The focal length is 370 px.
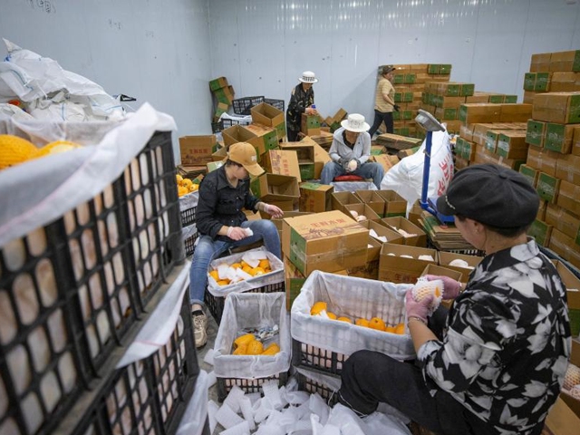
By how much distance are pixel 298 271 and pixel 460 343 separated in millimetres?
1154

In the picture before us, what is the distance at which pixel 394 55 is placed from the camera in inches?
334

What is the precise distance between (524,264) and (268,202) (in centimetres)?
283

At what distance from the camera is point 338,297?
210 centimetres

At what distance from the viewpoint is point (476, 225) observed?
1284 millimetres

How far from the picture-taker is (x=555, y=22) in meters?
7.99

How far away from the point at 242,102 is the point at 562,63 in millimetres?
5473

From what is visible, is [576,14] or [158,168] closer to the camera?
[158,168]

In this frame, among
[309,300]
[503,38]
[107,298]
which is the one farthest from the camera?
[503,38]

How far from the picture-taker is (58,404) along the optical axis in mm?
658

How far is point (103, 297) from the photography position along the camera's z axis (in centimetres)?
75

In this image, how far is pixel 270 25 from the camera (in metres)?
8.09

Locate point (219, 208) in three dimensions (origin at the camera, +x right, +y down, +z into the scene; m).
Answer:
(-0.52, -0.06, 2.78)

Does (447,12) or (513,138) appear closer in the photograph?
(513,138)

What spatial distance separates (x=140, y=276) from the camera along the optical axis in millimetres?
898

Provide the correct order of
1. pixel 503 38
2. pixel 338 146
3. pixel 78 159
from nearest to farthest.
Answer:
pixel 78 159 < pixel 338 146 < pixel 503 38

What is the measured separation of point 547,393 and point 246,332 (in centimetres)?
163

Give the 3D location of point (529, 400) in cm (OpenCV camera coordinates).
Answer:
(79, 60, 122)

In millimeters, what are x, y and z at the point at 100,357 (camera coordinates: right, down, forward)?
(-374, 276, 743)

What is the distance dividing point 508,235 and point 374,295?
914mm

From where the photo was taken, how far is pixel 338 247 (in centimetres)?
215

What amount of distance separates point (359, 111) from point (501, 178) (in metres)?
8.24

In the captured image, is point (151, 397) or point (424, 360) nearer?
point (151, 397)
